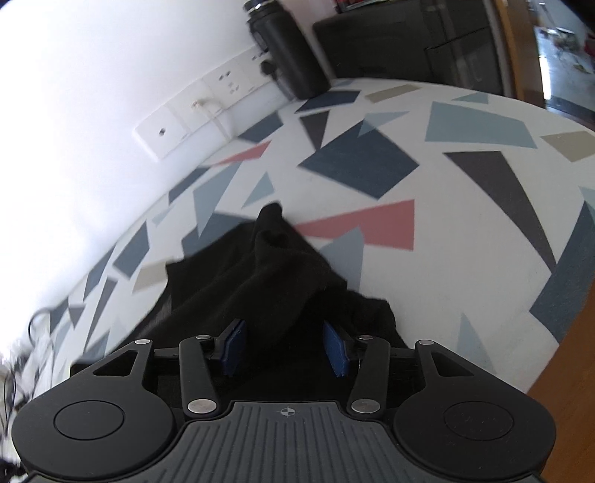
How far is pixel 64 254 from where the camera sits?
49.2 centimetres

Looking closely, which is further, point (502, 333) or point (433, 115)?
point (433, 115)

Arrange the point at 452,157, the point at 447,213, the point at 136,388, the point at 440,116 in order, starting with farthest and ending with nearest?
the point at 440,116 > the point at 452,157 > the point at 447,213 > the point at 136,388

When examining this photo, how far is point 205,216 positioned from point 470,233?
0.32 meters

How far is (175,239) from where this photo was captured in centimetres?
37.6

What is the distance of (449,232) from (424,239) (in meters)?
0.02

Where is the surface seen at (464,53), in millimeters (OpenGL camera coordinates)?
(325, 372, -315)

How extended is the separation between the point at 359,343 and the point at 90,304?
50.1 cm

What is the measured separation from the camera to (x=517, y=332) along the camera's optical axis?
0.364 feet

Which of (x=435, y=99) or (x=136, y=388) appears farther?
(x=435, y=99)

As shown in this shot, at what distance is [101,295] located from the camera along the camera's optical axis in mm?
408

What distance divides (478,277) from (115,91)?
2.037ft

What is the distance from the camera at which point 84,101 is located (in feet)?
1.22

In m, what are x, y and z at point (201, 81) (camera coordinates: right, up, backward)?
(-0.168, 0.361, -0.462)

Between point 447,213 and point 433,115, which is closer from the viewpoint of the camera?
point 447,213

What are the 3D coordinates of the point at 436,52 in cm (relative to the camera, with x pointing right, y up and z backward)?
(23.7, 32.4, -29.3)

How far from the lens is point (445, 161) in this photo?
217mm

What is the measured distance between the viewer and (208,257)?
254 mm

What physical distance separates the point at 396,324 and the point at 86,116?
0.61 meters

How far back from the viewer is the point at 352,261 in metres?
0.20

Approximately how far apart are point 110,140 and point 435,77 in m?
0.61

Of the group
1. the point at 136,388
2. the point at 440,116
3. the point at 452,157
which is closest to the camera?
the point at 136,388

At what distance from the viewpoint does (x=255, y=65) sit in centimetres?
48.6
